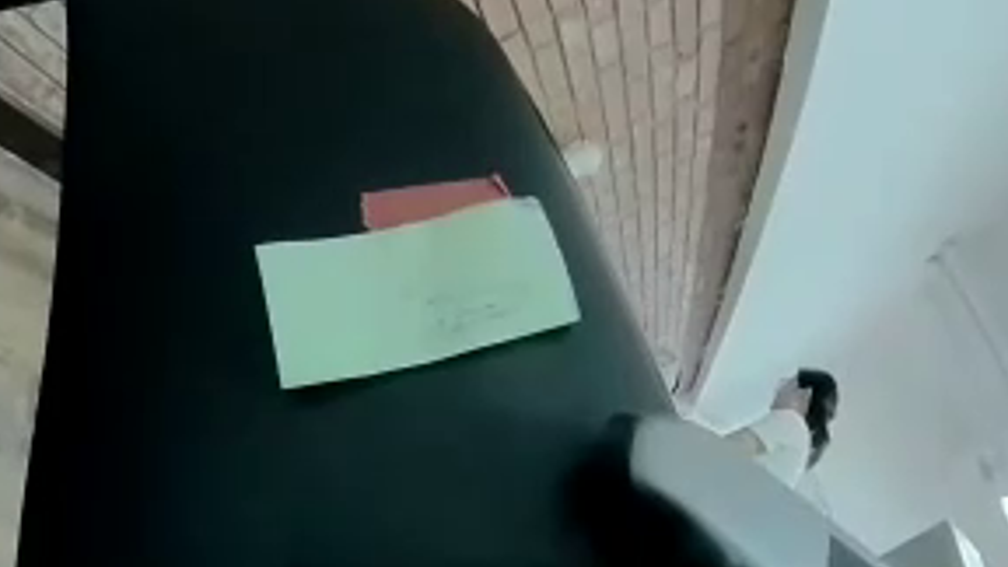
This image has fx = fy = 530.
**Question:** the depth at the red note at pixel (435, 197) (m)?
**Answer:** about 0.139 meters

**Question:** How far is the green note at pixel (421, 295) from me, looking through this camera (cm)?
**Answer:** about 12.2 centimeters

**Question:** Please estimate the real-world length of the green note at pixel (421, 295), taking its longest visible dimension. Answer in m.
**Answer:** about 0.072 meters

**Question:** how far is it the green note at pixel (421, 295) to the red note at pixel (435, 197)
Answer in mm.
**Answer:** about 32 millimeters

